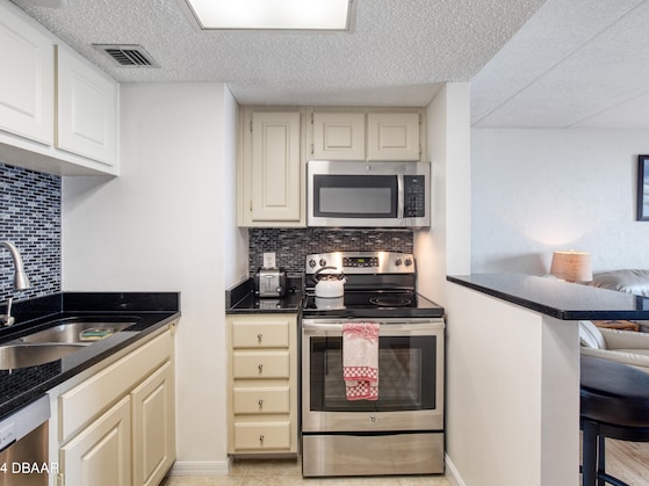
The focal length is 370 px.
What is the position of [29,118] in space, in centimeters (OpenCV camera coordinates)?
(-110, -46, 141)

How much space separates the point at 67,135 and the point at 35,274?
0.75 m

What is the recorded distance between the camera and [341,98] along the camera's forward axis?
225 centimetres

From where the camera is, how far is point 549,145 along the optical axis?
3270mm

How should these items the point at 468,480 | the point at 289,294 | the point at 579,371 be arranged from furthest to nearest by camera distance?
the point at 289,294 → the point at 468,480 → the point at 579,371

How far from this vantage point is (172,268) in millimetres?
2029

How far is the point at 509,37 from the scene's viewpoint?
154cm

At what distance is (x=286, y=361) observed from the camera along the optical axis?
203 centimetres

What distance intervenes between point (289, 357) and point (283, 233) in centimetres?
97

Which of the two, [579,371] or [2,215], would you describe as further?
[2,215]

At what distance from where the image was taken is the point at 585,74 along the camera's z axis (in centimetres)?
219

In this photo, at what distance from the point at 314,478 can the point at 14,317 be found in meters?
1.66

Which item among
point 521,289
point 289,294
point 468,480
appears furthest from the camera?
point 289,294

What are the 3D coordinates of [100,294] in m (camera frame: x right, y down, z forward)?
(-1.20, 0.27, 2.02)

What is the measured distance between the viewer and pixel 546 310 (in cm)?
108

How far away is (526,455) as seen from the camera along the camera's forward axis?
1.22 meters

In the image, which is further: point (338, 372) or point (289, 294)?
point (289, 294)

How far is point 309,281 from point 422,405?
108 cm

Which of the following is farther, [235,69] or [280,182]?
[280,182]

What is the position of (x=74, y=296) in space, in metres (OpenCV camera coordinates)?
(-1.34, 0.29, 2.03)

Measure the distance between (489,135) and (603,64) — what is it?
1236 millimetres

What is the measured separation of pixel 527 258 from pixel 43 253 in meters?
3.53

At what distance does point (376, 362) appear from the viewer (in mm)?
1895
